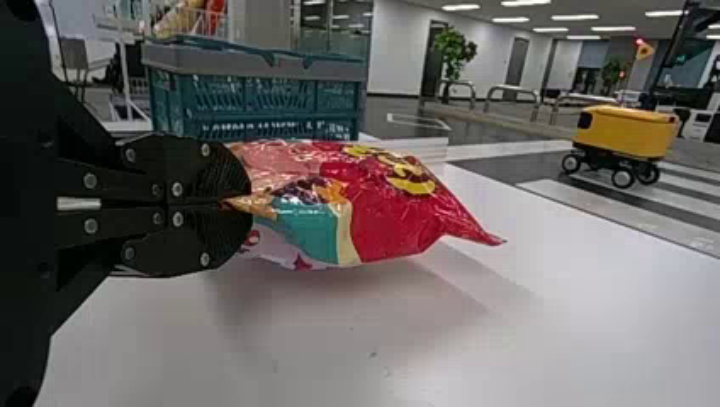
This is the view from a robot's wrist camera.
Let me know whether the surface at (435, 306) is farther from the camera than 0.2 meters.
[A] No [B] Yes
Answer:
B
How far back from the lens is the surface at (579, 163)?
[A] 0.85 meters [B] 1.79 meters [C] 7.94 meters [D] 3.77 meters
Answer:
D
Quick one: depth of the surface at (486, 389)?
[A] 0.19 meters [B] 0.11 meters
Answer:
A
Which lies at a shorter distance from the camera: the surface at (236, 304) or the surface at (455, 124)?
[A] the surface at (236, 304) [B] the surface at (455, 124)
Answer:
A
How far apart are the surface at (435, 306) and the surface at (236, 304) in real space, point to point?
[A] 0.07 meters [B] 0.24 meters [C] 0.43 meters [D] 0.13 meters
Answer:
D
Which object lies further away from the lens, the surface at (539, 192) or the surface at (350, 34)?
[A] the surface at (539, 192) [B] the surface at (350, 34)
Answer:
B
